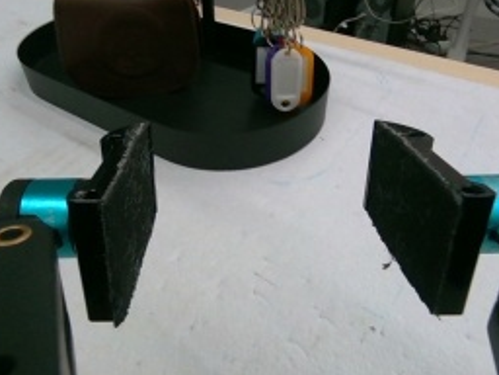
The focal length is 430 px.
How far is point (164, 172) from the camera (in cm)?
28.5
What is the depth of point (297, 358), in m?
0.19
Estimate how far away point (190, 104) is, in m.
0.35
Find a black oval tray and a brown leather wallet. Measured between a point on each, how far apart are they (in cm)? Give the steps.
Black oval tray: pixel (195, 114), depth ≈ 33.6 cm
Brown leather wallet: pixel (129, 34), depth ≈ 32.1 cm
Gap across the image ≈ 7.7 cm
Depth gap = 33.6 − 32.1 = 1.5 cm
Distance = √(gap across the image² + depth gap²) = √(7.7² + 1.5²) = 7.8 cm
